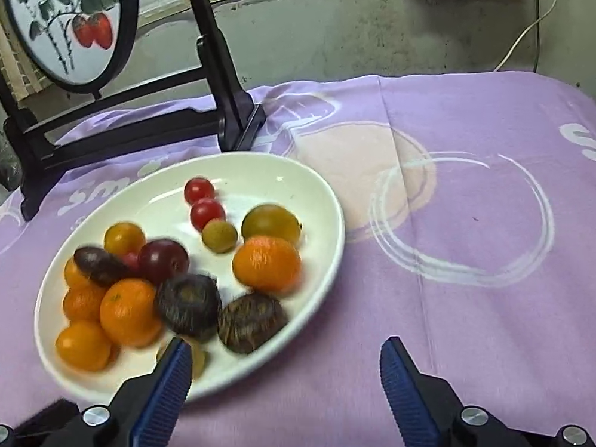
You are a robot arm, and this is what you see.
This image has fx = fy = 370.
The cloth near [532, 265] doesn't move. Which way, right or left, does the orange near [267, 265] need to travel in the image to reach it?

Right.

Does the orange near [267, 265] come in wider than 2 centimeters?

Yes.

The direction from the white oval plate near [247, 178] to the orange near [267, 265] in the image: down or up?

Down.

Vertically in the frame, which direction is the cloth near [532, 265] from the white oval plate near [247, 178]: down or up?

Down.

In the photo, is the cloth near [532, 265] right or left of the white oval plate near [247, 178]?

Right.

